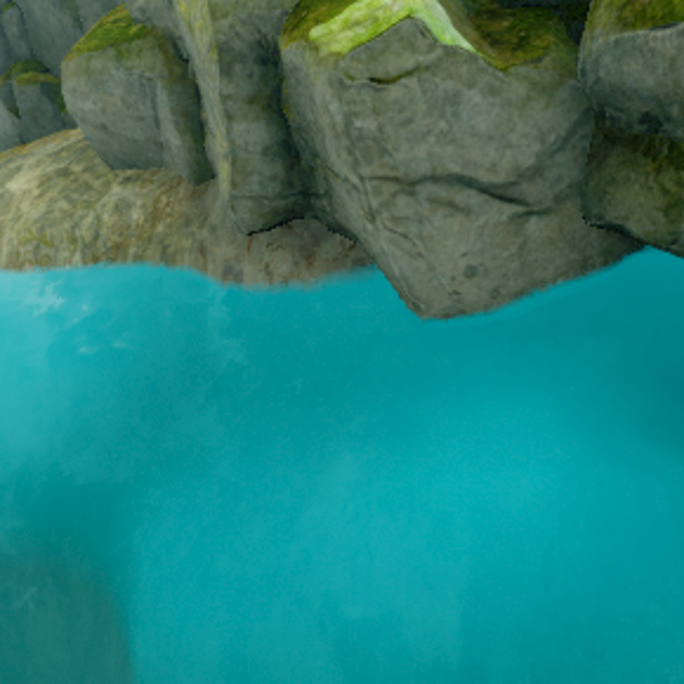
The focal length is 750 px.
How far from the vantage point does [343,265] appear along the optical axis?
12457 mm

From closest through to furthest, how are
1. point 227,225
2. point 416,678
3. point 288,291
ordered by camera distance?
point 416,678, point 288,291, point 227,225

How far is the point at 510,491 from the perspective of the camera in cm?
948

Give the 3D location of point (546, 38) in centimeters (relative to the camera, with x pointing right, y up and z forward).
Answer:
(263, 395, 950)

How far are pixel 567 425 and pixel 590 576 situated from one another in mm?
1832

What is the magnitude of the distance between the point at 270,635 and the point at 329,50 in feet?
25.4

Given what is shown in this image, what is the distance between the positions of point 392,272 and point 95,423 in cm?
763

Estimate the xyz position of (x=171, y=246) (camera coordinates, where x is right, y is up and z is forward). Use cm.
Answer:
(-328, 188, 1429)

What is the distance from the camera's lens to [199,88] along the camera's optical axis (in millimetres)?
13627

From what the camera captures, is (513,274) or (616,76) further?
(513,274)

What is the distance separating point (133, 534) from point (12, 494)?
387cm

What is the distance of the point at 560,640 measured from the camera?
382 inches

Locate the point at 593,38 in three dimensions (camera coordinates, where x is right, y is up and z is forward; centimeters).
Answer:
(303, 369, 887)

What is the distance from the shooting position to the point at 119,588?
13.4 meters

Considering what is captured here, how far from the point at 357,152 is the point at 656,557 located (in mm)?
6049

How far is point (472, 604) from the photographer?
32.3 feet

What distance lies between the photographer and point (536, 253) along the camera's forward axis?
1029 cm

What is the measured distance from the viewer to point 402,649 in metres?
10.0

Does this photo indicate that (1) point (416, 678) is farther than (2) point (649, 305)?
No

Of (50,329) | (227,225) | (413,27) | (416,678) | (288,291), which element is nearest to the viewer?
(413,27)

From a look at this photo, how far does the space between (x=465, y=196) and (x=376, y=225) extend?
125 cm

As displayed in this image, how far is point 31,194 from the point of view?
16.7m
